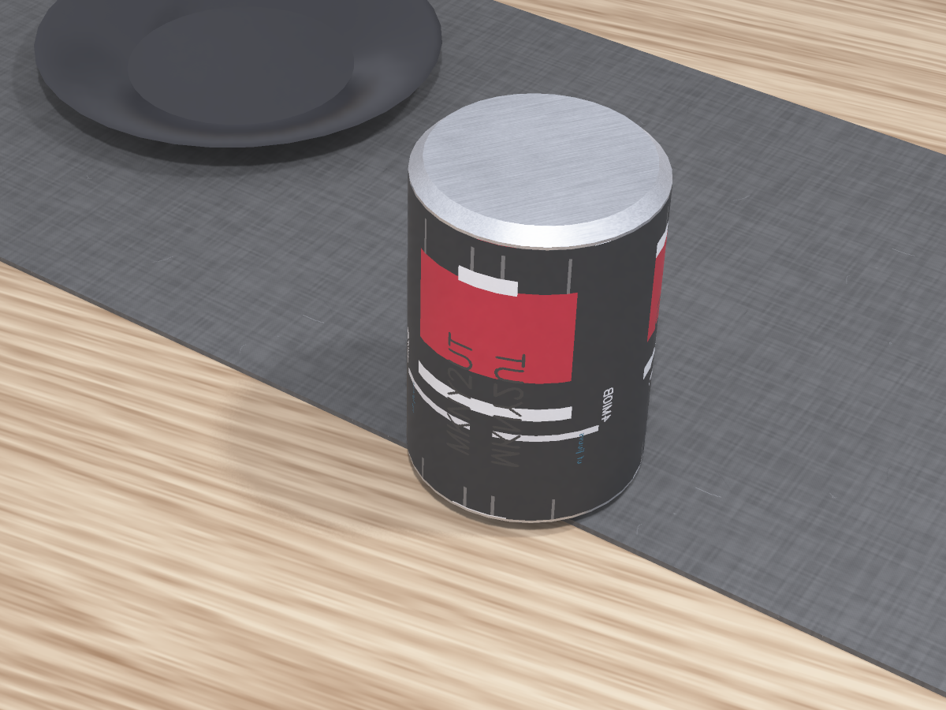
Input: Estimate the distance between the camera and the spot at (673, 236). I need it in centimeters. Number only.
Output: 70.7
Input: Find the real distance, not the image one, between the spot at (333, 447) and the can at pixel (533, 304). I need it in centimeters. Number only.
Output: 11.3
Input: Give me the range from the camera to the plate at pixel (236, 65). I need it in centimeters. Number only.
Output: 78.2
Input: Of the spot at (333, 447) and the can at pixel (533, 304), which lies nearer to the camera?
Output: can at pixel (533, 304)
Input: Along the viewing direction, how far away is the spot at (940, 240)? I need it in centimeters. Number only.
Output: 70.9
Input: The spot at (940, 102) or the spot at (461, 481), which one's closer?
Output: spot at (461, 481)
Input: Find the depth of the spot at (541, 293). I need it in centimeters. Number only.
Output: 53.1
